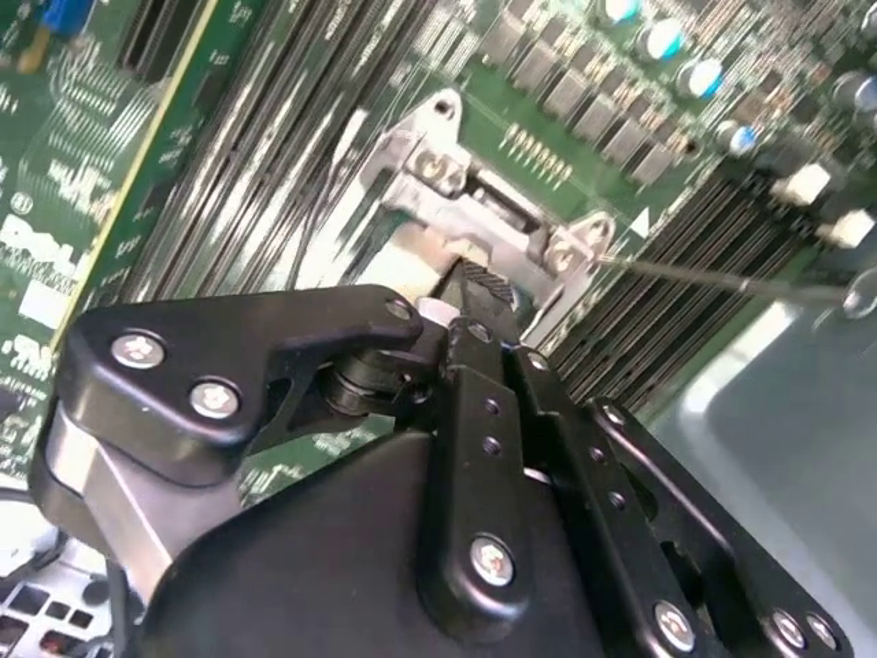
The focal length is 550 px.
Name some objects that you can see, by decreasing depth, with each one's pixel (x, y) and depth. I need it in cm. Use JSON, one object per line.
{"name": "gray metal panel", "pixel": [781, 428], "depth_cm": 15.4}
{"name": "green motherboard", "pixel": [118, 181], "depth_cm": 15.1}
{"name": "silver cylindrical capacitor", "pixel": [866, 121], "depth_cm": 14.7}
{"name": "white plastic connector", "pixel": [853, 228], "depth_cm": 14.5}
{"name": "silver cylindrical capacitor", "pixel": [737, 140], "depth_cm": 14.4}
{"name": "silver cylindrical capacitor", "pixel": [854, 91], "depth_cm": 14.2}
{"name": "white plastic connector", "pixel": [800, 189], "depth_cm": 14.0}
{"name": "silver cylindrical capacitor", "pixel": [698, 78], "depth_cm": 13.6}
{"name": "silver cylindrical capacitor", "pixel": [661, 40], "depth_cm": 13.2}
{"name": "black memory slot", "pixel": [152, 40], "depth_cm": 12.8}

